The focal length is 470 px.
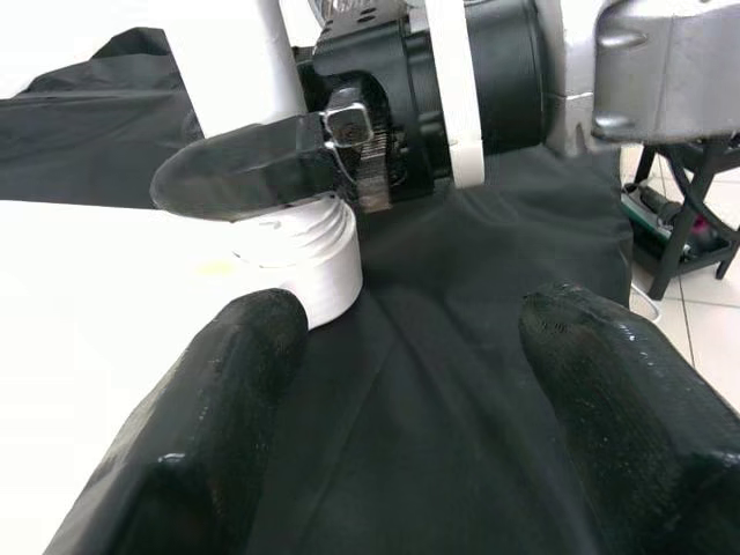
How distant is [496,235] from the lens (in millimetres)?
243

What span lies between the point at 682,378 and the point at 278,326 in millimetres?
65

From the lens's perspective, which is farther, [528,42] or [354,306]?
[354,306]

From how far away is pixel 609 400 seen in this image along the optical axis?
6.7 centimetres

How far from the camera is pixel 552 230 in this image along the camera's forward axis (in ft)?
0.787

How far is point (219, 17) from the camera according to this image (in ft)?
0.424

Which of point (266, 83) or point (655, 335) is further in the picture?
point (266, 83)

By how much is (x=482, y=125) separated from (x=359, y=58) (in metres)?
0.039

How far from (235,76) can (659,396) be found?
13.1 centimetres

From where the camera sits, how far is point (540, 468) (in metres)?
0.151

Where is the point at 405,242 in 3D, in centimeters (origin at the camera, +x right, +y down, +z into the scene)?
(1.5, -1.7, 24.8)

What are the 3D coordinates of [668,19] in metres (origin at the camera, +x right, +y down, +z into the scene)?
(0.066, -0.058, 0.105)

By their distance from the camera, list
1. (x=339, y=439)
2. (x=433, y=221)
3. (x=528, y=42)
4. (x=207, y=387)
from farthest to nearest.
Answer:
(x=433, y=221)
(x=339, y=439)
(x=528, y=42)
(x=207, y=387)

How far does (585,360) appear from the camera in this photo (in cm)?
7.4

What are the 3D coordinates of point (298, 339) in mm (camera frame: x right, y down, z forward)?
(-17, 14, 100)

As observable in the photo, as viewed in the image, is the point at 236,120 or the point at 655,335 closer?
the point at 655,335

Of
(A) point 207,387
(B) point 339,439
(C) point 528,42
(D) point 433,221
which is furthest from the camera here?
(D) point 433,221

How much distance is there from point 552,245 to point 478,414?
0.340ft

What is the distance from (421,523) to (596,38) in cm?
14.4

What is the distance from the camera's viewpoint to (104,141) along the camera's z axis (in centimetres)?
38.3

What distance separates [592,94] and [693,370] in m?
0.088

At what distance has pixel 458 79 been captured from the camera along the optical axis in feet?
0.405

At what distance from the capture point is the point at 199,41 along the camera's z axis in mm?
132
